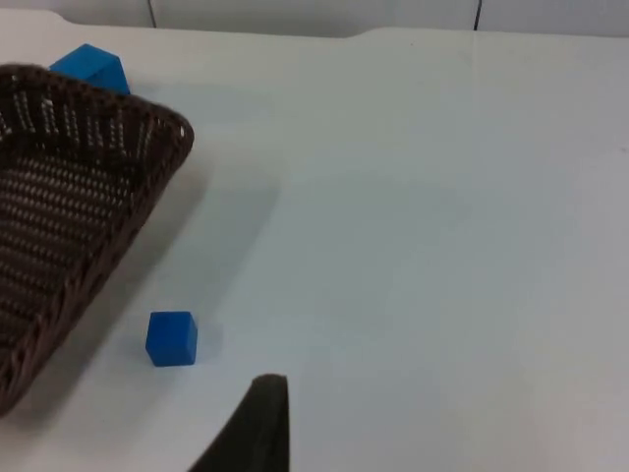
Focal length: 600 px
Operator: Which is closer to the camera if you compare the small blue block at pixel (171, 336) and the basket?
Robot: small blue block
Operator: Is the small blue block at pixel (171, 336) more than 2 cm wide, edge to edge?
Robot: Yes
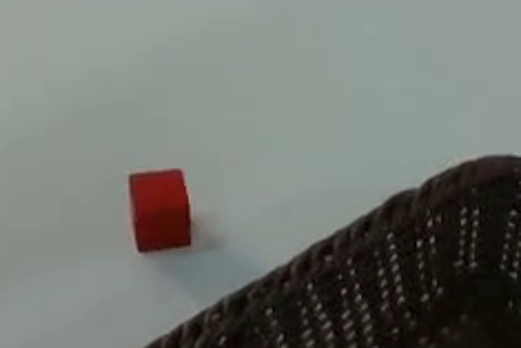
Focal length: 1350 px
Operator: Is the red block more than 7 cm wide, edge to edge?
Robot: No
